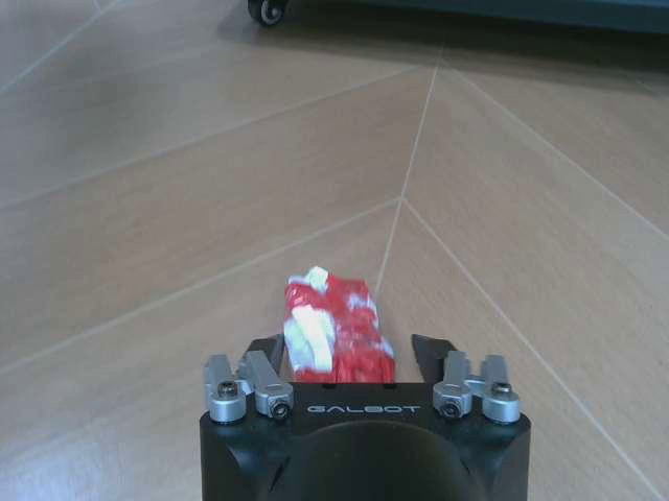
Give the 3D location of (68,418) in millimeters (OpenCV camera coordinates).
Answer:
(-134, 85, 209)

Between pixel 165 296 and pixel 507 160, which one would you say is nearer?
pixel 165 296

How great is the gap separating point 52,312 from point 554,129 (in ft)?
1.269

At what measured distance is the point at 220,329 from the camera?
9.32 inches

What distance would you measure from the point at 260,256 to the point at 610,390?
212mm

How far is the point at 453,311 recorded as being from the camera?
0.793ft

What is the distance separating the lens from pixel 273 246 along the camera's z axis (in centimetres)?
26.9

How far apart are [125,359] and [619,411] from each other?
263 millimetres

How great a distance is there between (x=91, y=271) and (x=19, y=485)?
4.69 inches

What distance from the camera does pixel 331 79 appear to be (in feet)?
1.232

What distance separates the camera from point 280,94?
14.32 inches

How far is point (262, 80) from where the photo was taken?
37.7cm

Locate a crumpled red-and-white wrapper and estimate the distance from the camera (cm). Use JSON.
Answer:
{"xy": [335, 328], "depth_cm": 20.4}

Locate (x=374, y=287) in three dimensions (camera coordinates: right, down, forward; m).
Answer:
(0.028, 0.021, 0.252)

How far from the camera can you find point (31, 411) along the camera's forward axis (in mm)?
211

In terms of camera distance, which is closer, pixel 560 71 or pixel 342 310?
pixel 342 310

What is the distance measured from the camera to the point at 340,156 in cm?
31.8

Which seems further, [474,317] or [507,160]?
[507,160]
